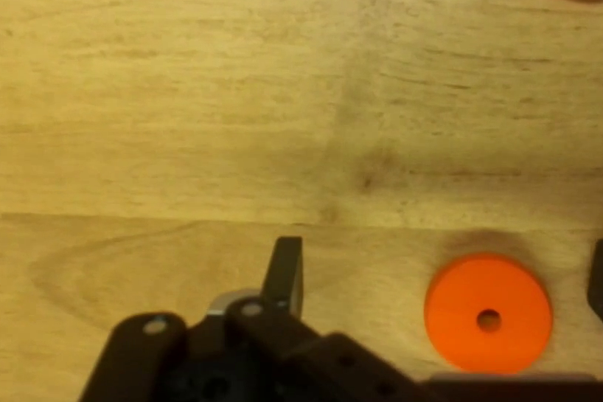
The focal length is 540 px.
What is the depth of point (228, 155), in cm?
17.6
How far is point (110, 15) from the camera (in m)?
0.18
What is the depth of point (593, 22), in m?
0.15
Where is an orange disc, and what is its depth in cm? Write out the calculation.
Position in the image: (488, 313)
Edges: (424, 309), (552, 316)
Span in pixels = sqrt((552 - 424)^2 + (316 - 309)^2) = 128 px
Actual span ≈ 3.6 cm
Depth = focal length * actual span / span in pixels = 540 * 3.6 / 128 = 15.2 cm
